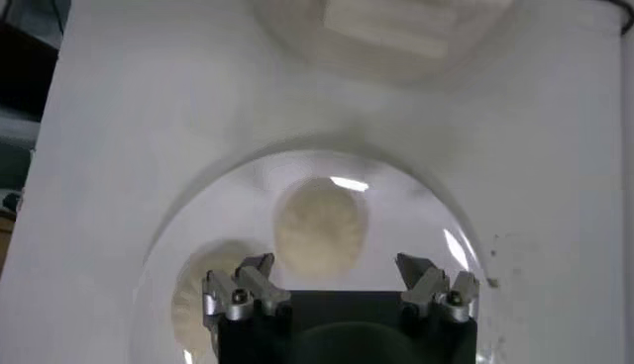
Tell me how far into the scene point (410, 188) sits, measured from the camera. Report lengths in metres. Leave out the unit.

0.291

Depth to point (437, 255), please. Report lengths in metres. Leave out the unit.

0.301

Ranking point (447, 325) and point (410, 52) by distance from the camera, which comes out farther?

point (410, 52)

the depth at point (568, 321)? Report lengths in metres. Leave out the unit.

0.311

